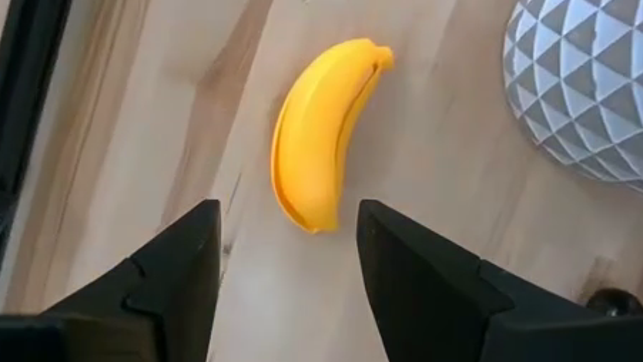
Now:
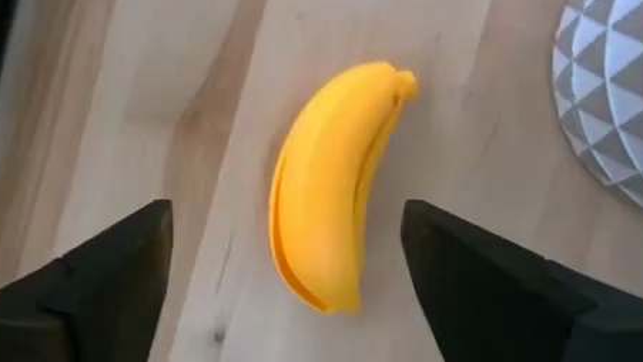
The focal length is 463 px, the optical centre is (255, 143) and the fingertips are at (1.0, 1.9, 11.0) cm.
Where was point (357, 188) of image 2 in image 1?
[338, 140]
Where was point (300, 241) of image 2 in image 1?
[294, 181]
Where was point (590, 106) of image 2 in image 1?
[524, 81]
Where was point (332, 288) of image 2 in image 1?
[317, 215]
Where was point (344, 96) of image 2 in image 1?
[332, 66]
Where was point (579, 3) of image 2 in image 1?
out of view
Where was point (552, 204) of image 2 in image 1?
[495, 158]
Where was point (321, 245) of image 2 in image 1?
[310, 184]
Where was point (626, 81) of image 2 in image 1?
[546, 64]
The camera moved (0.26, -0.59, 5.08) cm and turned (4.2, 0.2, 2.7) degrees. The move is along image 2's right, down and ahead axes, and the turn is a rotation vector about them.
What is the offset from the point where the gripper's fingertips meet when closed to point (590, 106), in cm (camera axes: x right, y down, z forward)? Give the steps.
Same point in image 1: (524, 81)
Lens distortion: small
Corrected for the turn = (524, 81) rotated by (-4.2, -0.2, -2.7) degrees = (517, 103)
Parallax in x = 517 − 590 = -73 px
Pixels from centre = 517 − 255 = 262 px
Depth = (focal length × move right − pixels from centre × move ahead) ÷ parallax = (463 × 0.26 − 262 × 5.08) ÷ (-73) = (120.38 − 1330.96) ÷ (-73) = -1210.58 ÷ (-73) = 16.6 cm
Right of the camera ≈ 12.2 cm
Down from the camera ≈ -1.4 cm
From the fingertips = (right, down, depth) − fingertips = (12.2, -1.4, 16.6) − (1.0, 1.9, 11.0) = (11.2, -3.3, 5.6) cm
Between the fingers? no
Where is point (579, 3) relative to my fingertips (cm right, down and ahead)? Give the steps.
Same point in image 1: out of view, so can't triangulate
Estimated depth ≈ 17.3 cm
Right of the camera ≈ 12.3 cm
Down from the camera ≈ -5.3 cm
From the fingertips = (right, down, depth) − fingertips = (12.3, -5.3, 17.3) − (1.0, 1.9, 11.0) = (11.3, -7.2, 6.3) cm
Between the fingers? no
